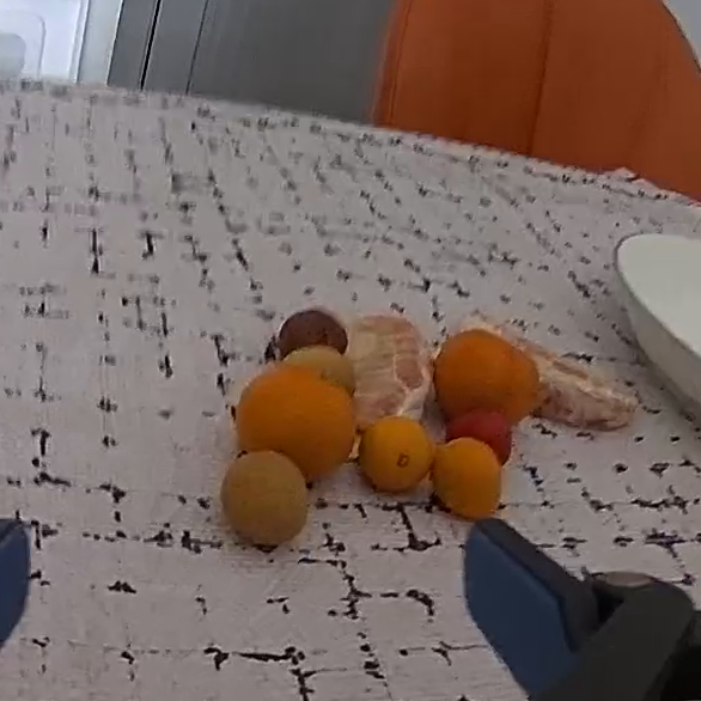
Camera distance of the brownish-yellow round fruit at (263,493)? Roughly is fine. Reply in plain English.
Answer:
Around 0.25 m.
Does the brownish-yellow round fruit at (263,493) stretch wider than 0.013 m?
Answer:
Yes
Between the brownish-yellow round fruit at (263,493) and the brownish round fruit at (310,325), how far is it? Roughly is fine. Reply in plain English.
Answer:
The distance is about 0.10 m.
